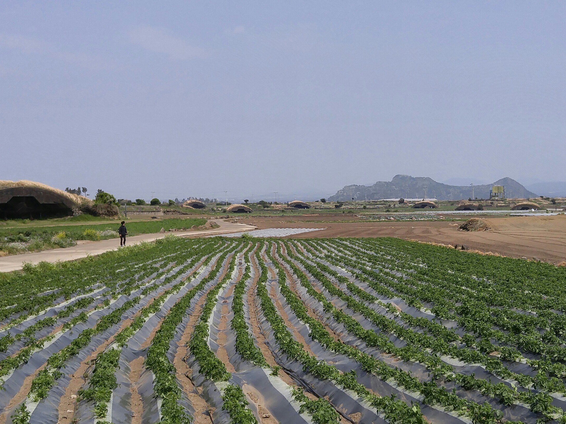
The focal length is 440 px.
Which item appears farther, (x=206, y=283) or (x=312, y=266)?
(x=312, y=266)

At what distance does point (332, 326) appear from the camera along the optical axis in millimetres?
12786

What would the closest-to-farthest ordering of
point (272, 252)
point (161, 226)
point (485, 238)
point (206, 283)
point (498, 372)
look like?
point (498, 372) < point (206, 283) < point (272, 252) < point (485, 238) < point (161, 226)

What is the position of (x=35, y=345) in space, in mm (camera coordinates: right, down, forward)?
(-5578, 3021, 10226)

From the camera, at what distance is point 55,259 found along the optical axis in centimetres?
2764

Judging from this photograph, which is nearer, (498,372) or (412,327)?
(498,372)

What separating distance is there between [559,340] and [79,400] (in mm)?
9485

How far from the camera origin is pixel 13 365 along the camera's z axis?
29.3ft

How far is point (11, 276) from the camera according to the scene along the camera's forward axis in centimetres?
2094

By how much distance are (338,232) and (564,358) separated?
50071 millimetres

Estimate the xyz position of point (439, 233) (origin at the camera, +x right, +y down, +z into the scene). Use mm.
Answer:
(17803, 2507, 49830)

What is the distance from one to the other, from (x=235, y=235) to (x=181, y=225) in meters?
13.4

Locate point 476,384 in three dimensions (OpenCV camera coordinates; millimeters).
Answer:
(3192, 2851, 7204)

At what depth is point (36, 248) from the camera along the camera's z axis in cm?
3386

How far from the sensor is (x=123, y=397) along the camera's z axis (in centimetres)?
794

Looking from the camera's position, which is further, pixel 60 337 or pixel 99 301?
pixel 99 301

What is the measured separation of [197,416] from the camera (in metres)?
7.29

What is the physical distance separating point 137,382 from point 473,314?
8399 mm

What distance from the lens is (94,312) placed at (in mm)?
13939

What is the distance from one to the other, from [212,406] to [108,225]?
53375mm

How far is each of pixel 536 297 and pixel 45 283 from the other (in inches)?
717

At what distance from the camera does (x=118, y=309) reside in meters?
13.9

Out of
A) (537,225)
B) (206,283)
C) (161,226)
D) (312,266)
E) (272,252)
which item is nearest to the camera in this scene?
(206,283)
